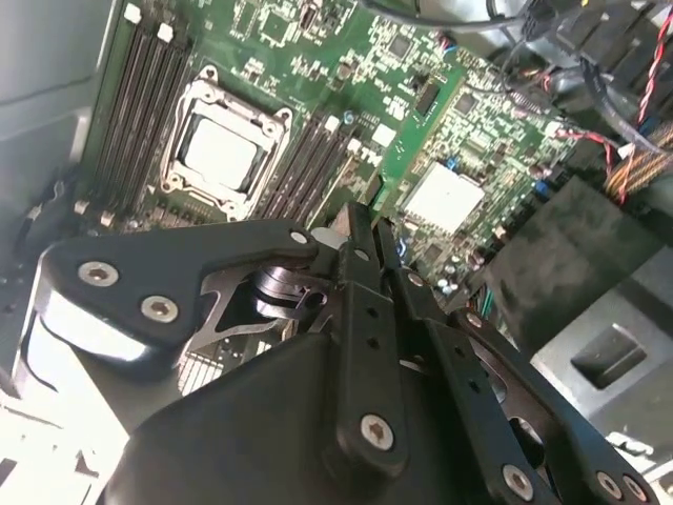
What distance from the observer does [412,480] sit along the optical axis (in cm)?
6.8

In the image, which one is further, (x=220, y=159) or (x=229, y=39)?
(x=220, y=159)

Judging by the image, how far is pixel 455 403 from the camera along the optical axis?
80mm

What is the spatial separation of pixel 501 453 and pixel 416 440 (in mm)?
14

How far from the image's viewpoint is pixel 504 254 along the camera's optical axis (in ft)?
0.999

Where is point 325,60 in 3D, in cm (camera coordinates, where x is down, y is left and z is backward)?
(-12.3, 0.6, -27.0)

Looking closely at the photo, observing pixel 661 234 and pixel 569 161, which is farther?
pixel 569 161

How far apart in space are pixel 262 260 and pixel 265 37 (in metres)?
0.211

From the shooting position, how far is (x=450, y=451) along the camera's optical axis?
0.076 metres

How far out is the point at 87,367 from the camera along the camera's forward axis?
2.73 inches

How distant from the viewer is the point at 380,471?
0.060 metres

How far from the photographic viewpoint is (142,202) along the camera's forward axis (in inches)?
12.89

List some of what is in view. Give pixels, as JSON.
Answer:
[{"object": "ram", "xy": [421, 132]}]

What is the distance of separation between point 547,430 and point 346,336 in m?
0.055

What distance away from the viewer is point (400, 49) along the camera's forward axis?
26.5cm

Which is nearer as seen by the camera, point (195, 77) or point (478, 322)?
point (478, 322)

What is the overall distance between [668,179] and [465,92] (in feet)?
0.429

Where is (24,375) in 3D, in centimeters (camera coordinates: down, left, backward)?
(2.5, 6.2, -8.2)
